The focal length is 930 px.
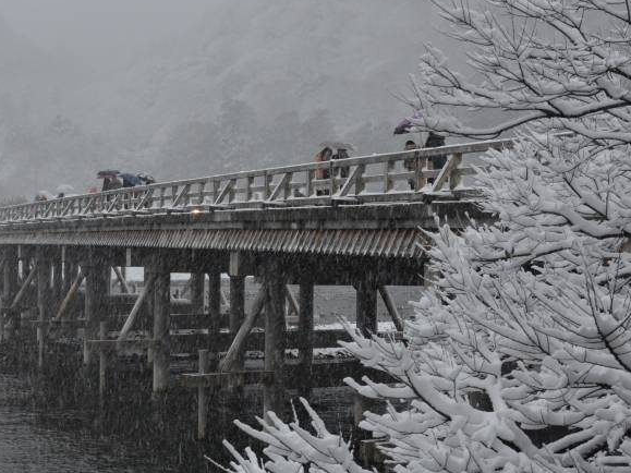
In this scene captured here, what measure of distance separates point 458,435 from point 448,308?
3.49 m

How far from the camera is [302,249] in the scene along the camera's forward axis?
17490 millimetres

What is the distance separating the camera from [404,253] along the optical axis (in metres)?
14.1

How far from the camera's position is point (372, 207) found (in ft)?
49.1

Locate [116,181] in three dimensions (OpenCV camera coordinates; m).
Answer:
(-7.78, -2.15, 35.95)

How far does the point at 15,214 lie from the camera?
4331cm

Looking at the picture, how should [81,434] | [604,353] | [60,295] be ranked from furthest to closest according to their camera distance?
[60,295] → [81,434] → [604,353]

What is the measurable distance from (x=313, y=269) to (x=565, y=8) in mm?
15575

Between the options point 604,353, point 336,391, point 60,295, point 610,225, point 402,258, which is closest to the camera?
point 604,353

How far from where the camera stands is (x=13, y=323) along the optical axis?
44503 millimetres

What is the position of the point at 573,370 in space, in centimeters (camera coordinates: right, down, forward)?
(132, 69, 493)

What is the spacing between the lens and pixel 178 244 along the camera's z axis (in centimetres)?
2382

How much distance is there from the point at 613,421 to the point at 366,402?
20455 mm

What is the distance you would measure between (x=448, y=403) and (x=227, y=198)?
56.4 ft

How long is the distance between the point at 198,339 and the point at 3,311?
1696cm

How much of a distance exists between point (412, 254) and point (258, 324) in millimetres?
23941

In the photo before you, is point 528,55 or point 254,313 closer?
point 528,55

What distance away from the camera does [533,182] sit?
6707mm

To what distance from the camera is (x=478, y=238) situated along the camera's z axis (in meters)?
8.58

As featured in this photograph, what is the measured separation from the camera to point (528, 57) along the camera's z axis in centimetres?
672

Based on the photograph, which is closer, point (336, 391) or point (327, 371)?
point (327, 371)

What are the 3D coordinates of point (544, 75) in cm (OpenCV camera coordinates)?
(167, -118, 698)

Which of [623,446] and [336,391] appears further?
[336,391]
